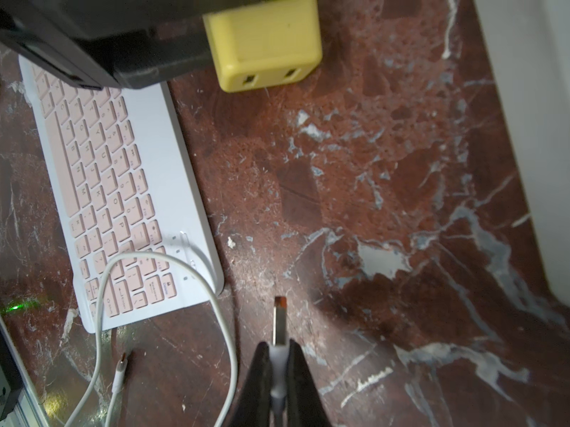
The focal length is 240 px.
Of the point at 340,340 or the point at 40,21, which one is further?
the point at 340,340

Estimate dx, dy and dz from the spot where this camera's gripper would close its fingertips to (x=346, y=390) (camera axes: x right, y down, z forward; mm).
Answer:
(32, 27, 19)

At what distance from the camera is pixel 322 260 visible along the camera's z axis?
0.116 m

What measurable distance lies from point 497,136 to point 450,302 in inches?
2.36

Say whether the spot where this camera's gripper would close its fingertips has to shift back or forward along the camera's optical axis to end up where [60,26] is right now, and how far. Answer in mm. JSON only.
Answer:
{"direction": "back", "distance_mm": 34}

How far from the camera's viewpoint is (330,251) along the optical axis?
0.114m

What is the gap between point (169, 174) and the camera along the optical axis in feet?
0.478

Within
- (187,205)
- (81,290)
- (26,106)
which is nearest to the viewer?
(187,205)

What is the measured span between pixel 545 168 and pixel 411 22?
6.8cm

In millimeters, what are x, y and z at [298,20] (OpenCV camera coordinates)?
(5, -65, 87)

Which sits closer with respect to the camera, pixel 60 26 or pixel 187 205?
pixel 60 26

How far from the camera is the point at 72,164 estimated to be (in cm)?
18.8

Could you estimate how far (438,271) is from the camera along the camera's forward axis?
3.85 inches

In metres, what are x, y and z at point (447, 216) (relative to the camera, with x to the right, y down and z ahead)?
(0.063, 0.001, 0.095)

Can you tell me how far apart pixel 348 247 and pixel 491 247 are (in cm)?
5.1

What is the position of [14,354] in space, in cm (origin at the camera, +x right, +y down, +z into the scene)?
(-30.7, 14.9, 26.0)

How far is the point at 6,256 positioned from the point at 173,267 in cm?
26.7

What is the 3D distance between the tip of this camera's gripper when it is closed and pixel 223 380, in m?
0.073

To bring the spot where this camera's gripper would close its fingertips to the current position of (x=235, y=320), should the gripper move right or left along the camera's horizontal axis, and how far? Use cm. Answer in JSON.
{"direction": "left", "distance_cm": 2.6}

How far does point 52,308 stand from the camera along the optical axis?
222mm

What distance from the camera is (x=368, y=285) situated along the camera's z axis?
0.108m

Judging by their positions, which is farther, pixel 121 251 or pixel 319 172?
pixel 121 251

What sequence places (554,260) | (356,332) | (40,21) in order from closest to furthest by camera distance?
(40,21) < (554,260) < (356,332)

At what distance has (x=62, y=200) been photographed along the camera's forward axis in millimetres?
197

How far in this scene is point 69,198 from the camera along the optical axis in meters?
0.191

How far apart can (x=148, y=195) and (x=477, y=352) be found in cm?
18.4

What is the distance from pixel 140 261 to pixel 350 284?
0.450 ft
